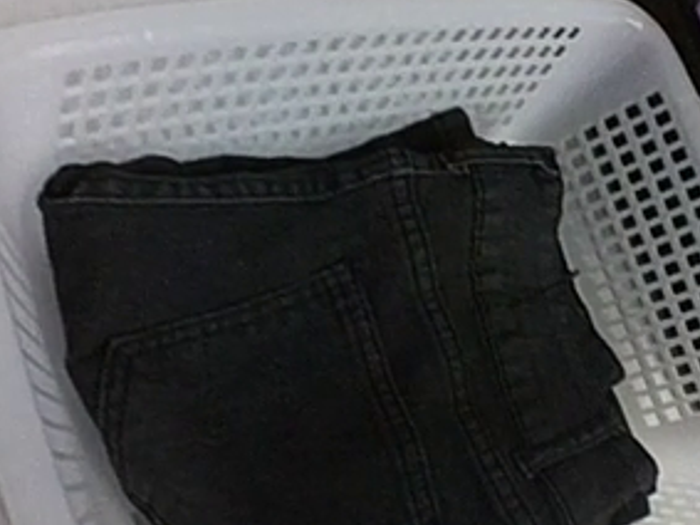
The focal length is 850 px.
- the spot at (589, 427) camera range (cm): 36
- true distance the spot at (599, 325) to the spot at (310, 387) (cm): 19
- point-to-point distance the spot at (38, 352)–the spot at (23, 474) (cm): 7
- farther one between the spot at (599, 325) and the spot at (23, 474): spot at (599, 325)
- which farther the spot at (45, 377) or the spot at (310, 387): spot at (310, 387)
